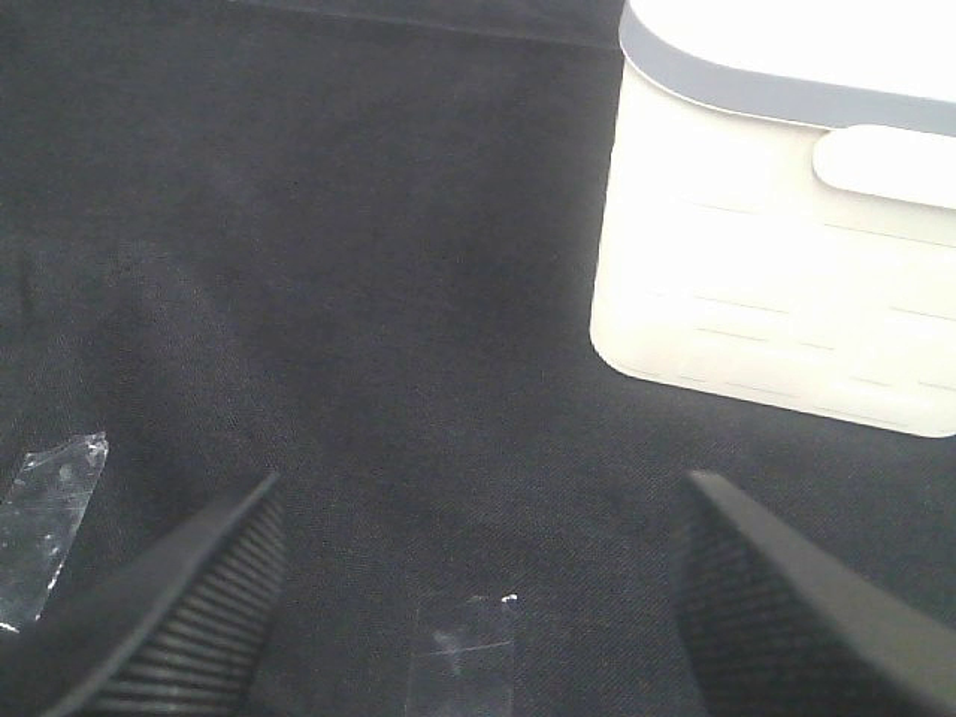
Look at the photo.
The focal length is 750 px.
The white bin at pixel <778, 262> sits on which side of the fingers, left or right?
right
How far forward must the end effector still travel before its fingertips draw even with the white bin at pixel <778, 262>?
approximately 223 millimeters
